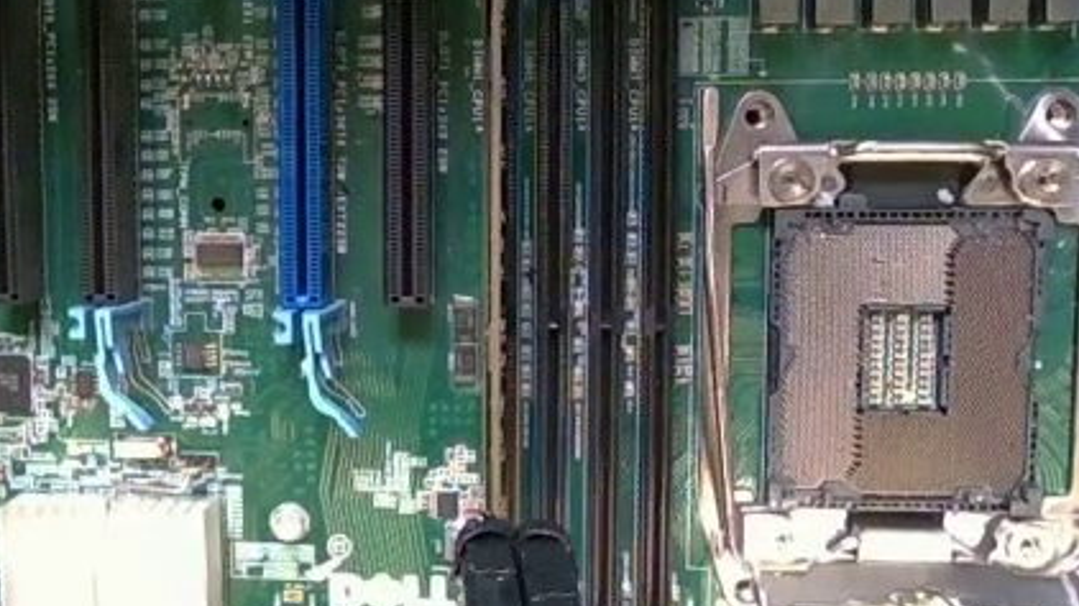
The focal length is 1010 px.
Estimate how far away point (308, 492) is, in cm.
20.9
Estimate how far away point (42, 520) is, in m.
0.202
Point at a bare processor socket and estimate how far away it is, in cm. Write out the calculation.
Location: (901, 359)
Endpoints: (904, 505), (909, 214)
Apparent size = √((909 - 904)² + (505 - 214)²) = 291 px
True size ≈ 5.7 cm
Depth = focal length × true size / apparent size = 1010 × 5.7 / 291 = 19.8 cm
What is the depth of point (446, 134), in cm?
20.1
